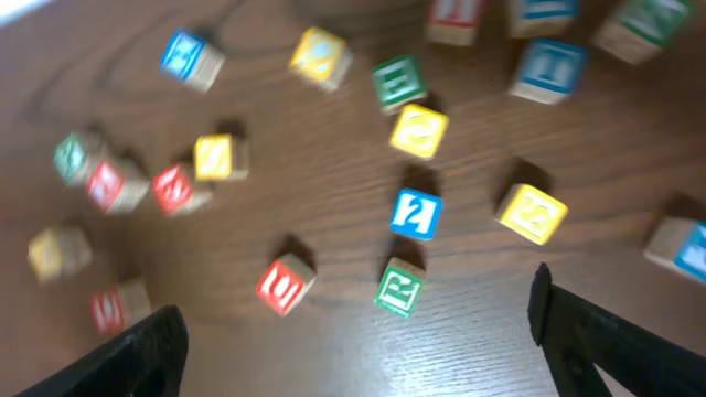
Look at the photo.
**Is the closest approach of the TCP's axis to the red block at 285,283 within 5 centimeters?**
nope

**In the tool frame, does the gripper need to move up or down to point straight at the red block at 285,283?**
down

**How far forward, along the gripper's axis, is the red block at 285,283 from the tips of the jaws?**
approximately 14.5 centimeters

